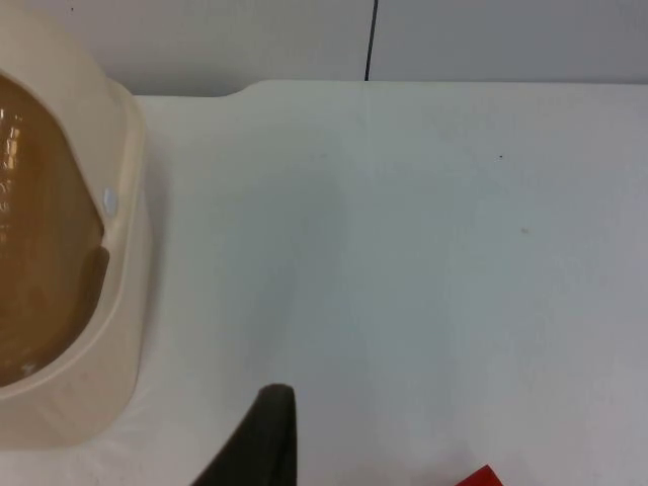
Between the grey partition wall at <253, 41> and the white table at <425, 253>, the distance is 28.0 centimetres.
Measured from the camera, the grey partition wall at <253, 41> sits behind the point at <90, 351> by 28.4 centimetres.
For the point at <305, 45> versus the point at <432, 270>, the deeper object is the point at <305, 45>.
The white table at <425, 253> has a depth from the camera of 54.9 centimetres.
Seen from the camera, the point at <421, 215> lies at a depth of 57.5 centimetres.
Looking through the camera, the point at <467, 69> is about 67.3 centimetres away.
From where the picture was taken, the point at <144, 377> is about 47.2 centimetres away.
